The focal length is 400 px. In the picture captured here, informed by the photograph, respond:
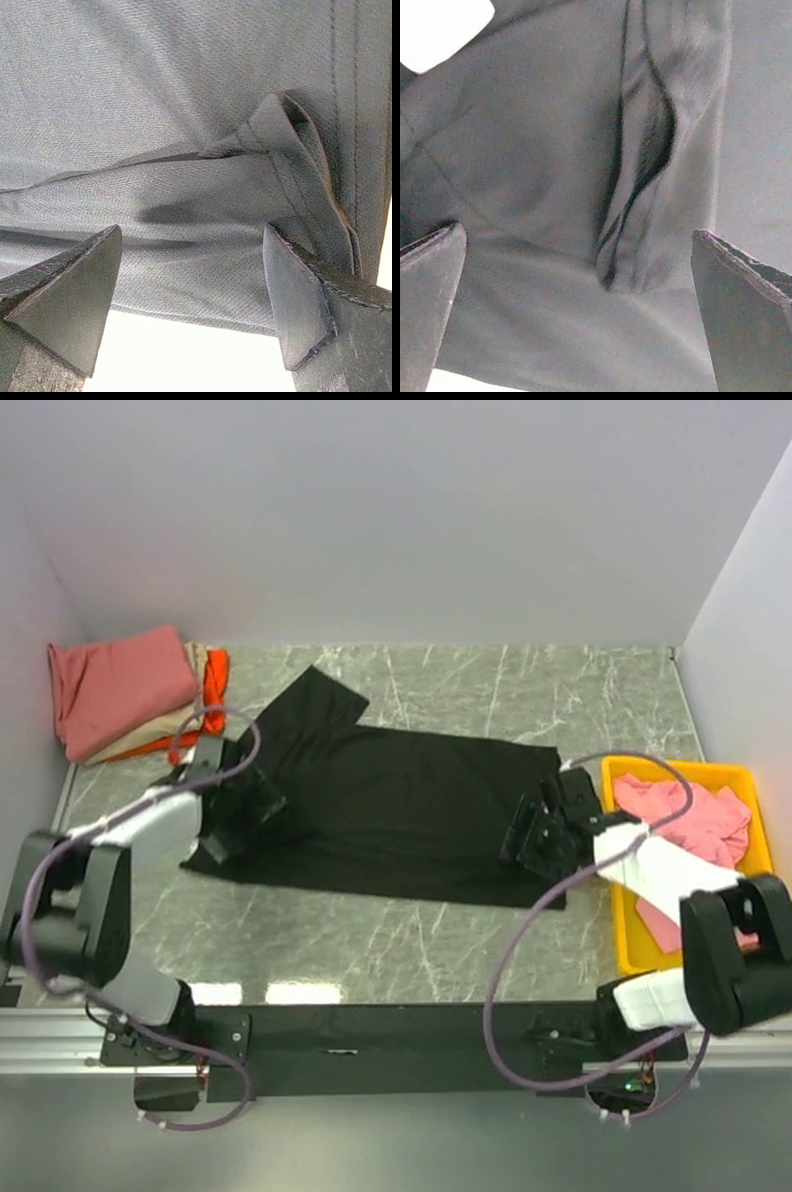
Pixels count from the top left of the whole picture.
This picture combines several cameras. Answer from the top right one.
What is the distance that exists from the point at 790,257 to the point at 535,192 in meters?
0.174

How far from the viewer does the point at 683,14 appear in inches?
5.74

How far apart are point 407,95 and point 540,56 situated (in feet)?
0.148

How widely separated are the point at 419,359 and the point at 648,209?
0.104 meters

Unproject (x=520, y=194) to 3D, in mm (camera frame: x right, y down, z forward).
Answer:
(-29, -1, 153)

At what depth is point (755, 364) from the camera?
91 mm

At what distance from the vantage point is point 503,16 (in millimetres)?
127

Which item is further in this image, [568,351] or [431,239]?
[568,351]

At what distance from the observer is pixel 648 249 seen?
0.182 meters

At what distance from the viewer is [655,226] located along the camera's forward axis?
180mm

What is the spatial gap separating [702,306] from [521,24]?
0.111 meters

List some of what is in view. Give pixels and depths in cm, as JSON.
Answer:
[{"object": "white neck tag", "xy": [429, 4], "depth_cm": 11.6}]

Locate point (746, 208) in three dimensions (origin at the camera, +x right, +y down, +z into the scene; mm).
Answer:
(78, 6, 210)

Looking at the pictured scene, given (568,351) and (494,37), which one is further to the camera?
(568,351)

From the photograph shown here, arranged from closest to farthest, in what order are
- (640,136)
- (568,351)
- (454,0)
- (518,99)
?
(454,0) → (518,99) → (640,136) → (568,351)

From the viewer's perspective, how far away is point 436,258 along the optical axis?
0.125 meters

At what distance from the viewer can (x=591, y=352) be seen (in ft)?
0.691

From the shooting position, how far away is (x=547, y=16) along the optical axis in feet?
0.432
